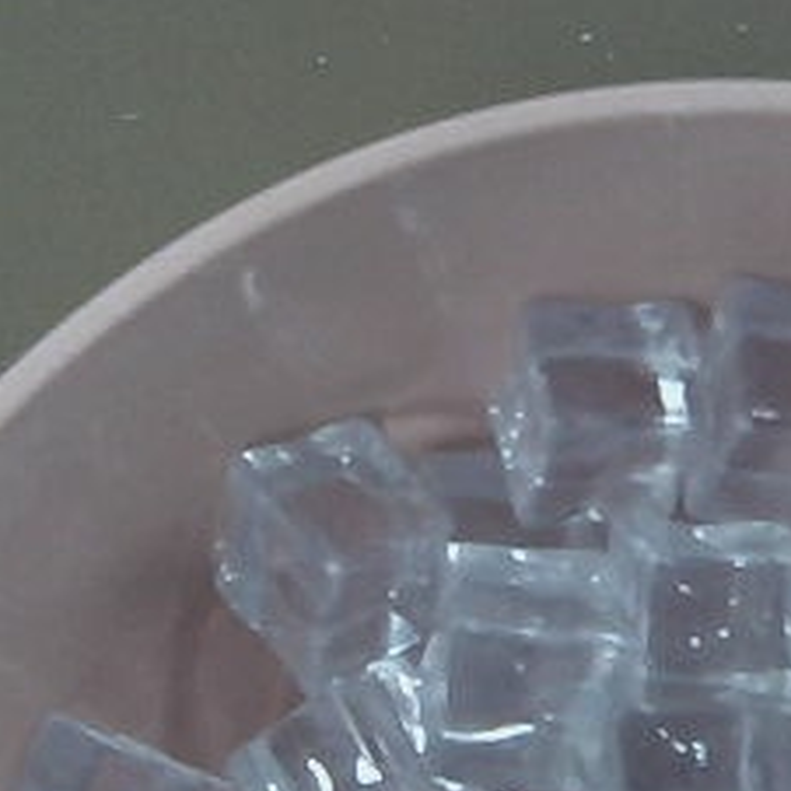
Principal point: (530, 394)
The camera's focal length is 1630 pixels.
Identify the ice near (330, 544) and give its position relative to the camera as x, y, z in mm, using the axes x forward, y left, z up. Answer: (201, 25, -18)
